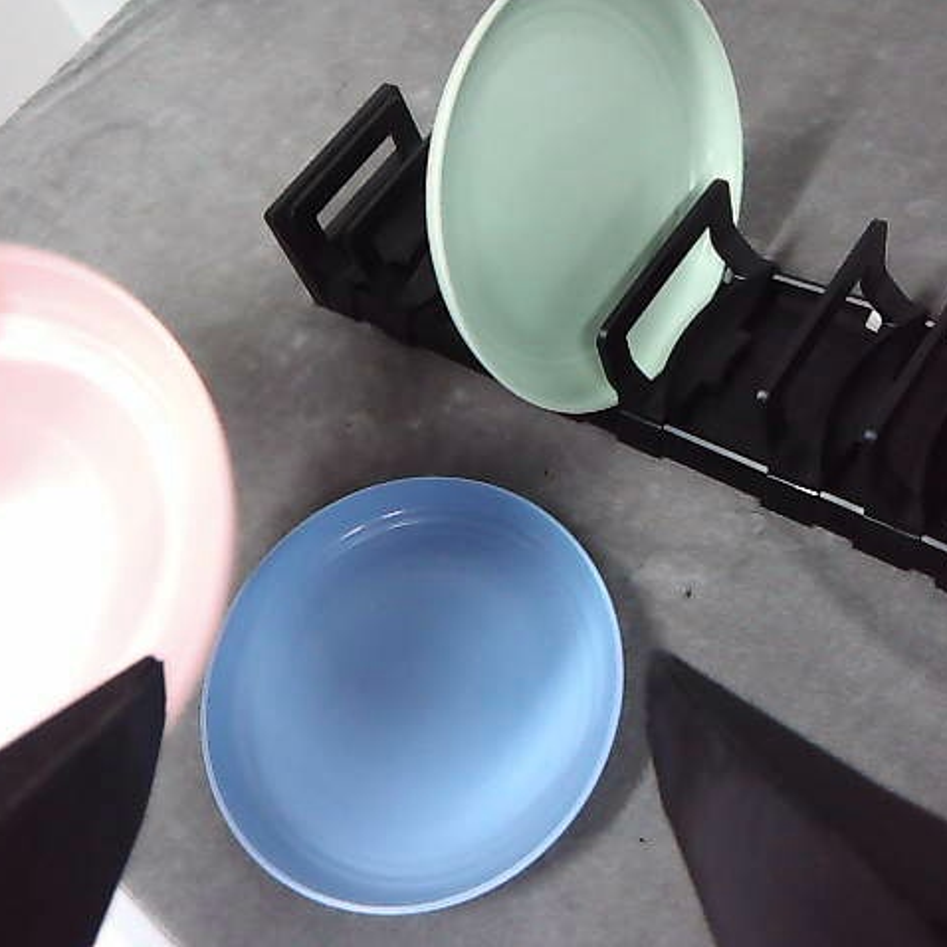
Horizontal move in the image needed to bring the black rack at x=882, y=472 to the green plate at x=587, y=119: left.
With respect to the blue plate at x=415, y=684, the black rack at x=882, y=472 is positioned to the right in the frame.
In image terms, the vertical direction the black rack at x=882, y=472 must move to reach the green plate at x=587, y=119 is up.
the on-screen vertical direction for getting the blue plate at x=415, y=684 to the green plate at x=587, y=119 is up
